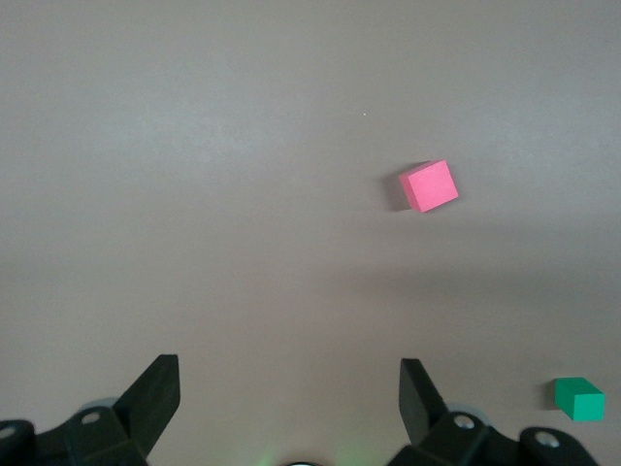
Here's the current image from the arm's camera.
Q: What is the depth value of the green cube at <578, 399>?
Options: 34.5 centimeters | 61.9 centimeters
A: 61.9 centimeters
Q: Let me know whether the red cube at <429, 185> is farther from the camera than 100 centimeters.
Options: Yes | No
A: No
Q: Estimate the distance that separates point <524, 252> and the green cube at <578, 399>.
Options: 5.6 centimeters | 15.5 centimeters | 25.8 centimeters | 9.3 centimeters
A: 25.8 centimeters
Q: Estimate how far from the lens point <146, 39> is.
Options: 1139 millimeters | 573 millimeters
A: 573 millimeters
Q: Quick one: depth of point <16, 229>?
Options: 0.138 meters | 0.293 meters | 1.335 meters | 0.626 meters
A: 0.626 meters
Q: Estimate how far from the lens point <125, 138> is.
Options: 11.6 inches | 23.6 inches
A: 23.6 inches
